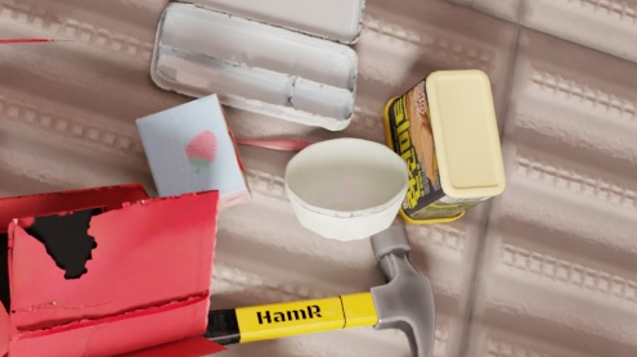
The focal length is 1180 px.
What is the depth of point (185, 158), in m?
1.04
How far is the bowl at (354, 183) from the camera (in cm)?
112.4
